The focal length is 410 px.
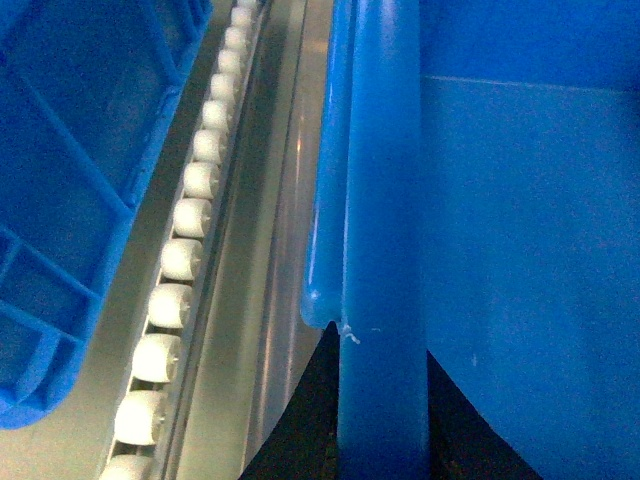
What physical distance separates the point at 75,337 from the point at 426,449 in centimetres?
24.6

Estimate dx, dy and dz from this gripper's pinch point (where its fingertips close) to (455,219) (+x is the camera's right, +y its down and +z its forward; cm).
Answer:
(7.2, -4.2, 15.9)

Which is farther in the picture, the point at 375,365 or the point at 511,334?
the point at 511,334

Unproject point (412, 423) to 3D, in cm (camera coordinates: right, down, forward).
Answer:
(1.3, 2.8, 6.5)

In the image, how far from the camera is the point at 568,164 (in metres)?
0.28

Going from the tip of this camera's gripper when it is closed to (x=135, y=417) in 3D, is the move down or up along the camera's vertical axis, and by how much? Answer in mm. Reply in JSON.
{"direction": "down", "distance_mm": 76}

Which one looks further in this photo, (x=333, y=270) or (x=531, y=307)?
(x=531, y=307)

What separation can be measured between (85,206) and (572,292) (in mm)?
315

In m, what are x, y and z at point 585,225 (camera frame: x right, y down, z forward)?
(0.168, -0.015, 0.264)

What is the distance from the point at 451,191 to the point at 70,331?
255 millimetres

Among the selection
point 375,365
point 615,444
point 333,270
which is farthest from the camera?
point 615,444

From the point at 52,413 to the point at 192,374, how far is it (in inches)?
3.53

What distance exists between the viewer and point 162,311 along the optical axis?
253 millimetres

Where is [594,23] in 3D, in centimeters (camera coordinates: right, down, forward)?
(16.1, -13.8, 24.5)

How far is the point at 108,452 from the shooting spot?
24.9cm

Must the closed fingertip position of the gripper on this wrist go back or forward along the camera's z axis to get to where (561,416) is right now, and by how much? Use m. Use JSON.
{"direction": "forward", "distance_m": 0.122}

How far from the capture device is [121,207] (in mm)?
295

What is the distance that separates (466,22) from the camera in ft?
0.83

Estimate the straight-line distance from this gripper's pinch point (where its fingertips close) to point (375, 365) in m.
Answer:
0.03

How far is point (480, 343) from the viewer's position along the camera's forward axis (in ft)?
0.77

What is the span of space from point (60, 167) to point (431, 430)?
248mm

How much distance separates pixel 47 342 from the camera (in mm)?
229

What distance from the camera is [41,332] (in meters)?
0.23

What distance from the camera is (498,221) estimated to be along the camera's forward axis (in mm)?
261

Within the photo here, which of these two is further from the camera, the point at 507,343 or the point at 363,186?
the point at 507,343

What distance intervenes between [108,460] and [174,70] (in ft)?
1.04

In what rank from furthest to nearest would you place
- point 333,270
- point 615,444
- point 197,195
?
point 197,195
point 615,444
point 333,270
